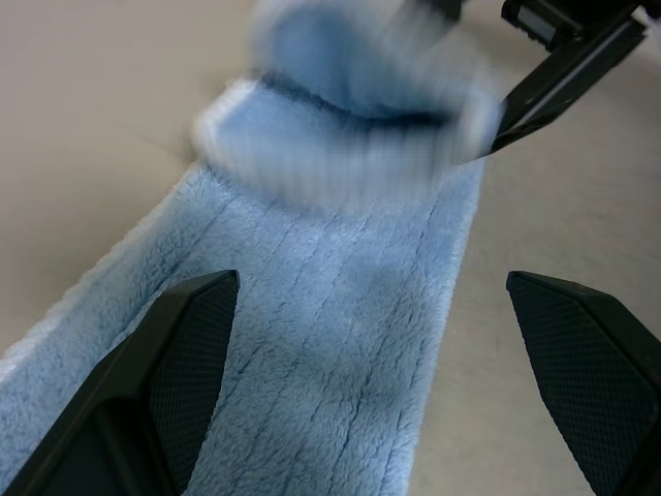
What's the length of the vector from the spot at (552,106) to the cloth at (341,342)?
[A] 4.1 inches
[B] 8.9 inches
[C] 19.1 inches
=> [A]
Tell me if the cloth at (341,342) is nearer to the camera than 2 inches.
[A] No
[B] Yes
=> [A]
What is the depth separation between the spot at (552,106) and the spot at (442,235), the farther of the two?
[A] 1.0 inches
[B] 1.5 inches
[C] 0.6 inches
=> [B]
Tell me how far into the scene the spot at (255,428) sits, measured from the camera.
[A] 18.5 inches
[B] 9.0 inches
[C] 4.4 inches
=> [C]
Camera-to-spot at (416,402) range?
[A] 10.5 inches
[B] 2.5 inches
[C] 5.1 inches
=> [C]
